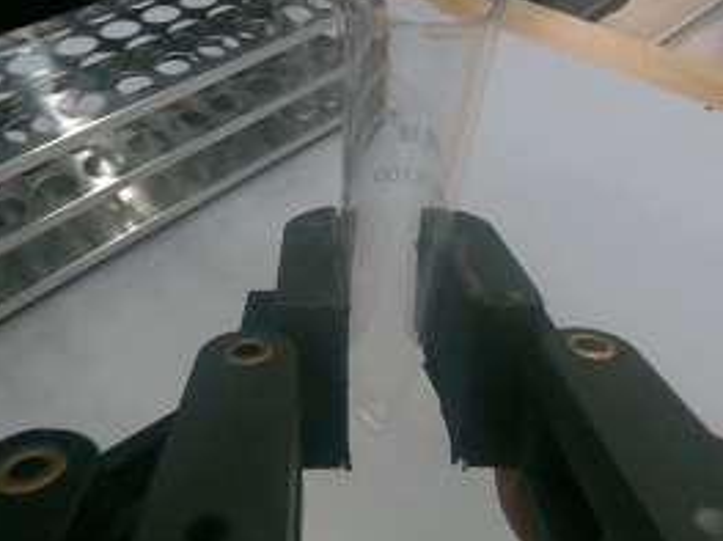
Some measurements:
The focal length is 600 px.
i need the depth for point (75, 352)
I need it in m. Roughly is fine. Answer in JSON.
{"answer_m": 0.25}

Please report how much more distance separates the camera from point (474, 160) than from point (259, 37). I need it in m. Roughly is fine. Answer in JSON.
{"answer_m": 0.06}

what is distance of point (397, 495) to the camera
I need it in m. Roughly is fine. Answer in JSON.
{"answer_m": 0.21}

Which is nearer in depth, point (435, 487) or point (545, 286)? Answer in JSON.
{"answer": "point (435, 487)"}

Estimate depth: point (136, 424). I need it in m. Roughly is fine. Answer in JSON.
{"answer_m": 0.22}

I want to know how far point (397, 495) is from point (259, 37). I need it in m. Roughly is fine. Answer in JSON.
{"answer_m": 0.21}

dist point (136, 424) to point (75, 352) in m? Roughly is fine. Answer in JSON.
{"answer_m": 0.05}

